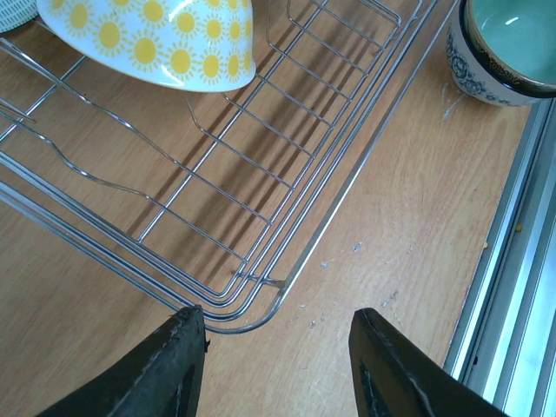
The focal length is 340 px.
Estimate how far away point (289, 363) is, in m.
0.23
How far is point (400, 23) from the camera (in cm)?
32.9
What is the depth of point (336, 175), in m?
0.28
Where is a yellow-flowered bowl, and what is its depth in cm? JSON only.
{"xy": [192, 45], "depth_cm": 16.2}
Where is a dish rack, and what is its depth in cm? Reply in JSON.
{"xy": [383, 29], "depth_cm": 32.3}
